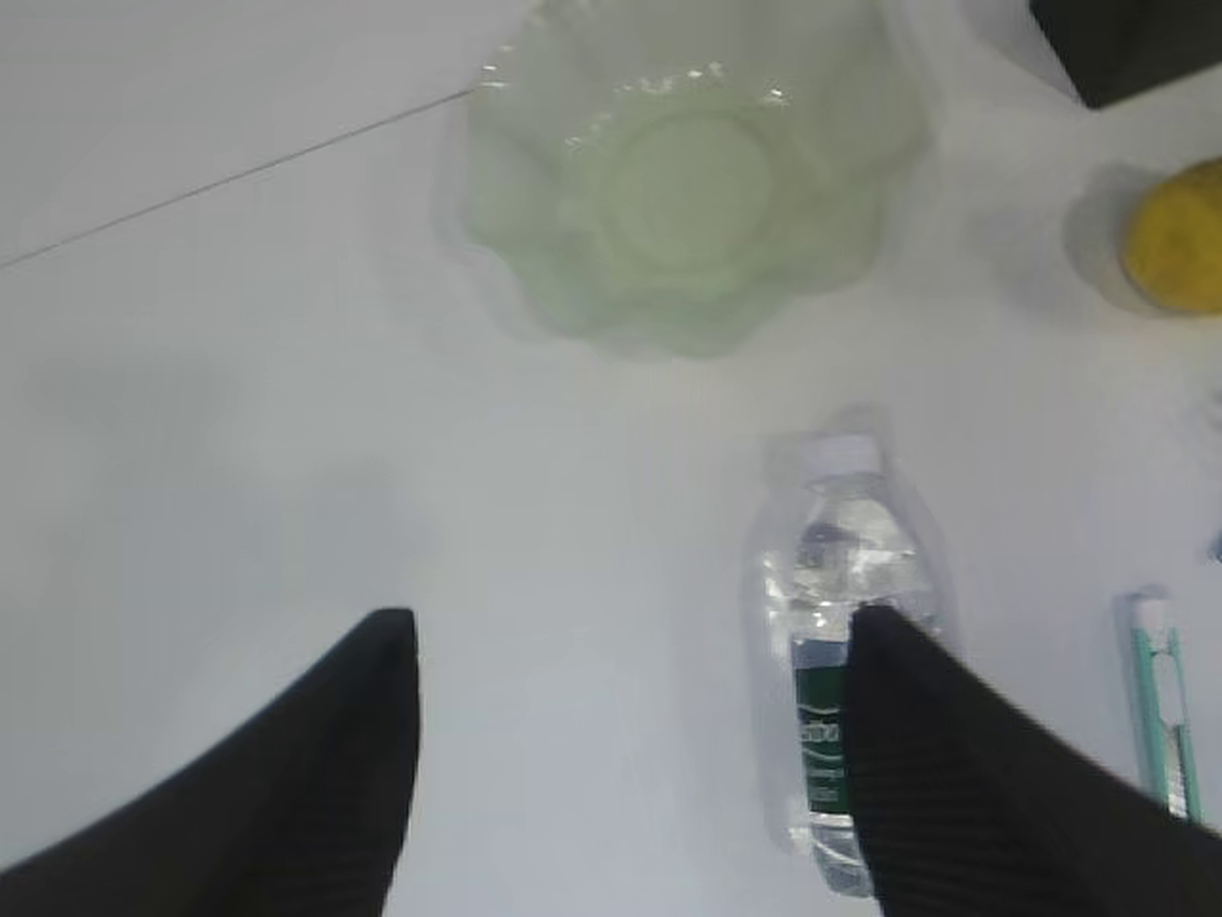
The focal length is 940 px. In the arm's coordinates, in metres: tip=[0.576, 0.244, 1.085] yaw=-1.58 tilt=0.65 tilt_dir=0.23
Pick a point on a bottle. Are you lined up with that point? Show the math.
Bottle: at (860, 554)
Going straight down, the gripper lands at: (745, 679)
Offset right in the image ≈ 0.054 m
Offset up in the image ≈ 0.054 m
Image right, in the arm's axes = (cos(yaw), sin(yaw)) = (cos(-1.58), sin(-1.58)) = (-0.009, -1.000)
Image up, in the arm's axes = (-sin(yaw), cos(yaw)) = (1.000, -0.009)
Move = offset right × image right + offset up × image up = 0.054 × (-0.009, -1.000) + 0.054 × (1.000, -0.009) = (0.054, -0.054) m
Goal = tip + move = (0.576, 0.244) + (0.054, -0.054) = (0.630, 0.190) m
Distance to move = √(0.054² + (-0.054)²) = 0.076 m
Lined up (within 0.02 m)? 0.076 ≥ 0.02, so no
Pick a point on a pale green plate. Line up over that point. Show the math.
Pale green plate: at (690, 163)
Going straight down, the gripper lands at: (745, 679)
Offset right in the image ≈ -0.020 m
Offset up in the image ≈ 0.260 m
Image right, in the arm's axes = (cos(yaw), sin(yaw)) = (cos(-1.58), sin(-1.58)) = (-0.009, -1.000)
Image up, in the arm's axes = (-sin(yaw), cos(yaw)) = (1.000, -0.009)
Move = offset right × image right + offset up × image up = -0.020 × (-0.009, -1.000) + 0.260 × (1.000, -0.009) = (0.260, 0.018) m
Goal = tip + move = (0.576, 0.244) + (0.260, 0.018) = (0.836, 0.262) m
Distance to move = √(0.260² + 0.018²) = 0.261 m
Lined up before moving (within 0.02 m)? 0.261 ≥ 0.02, so no
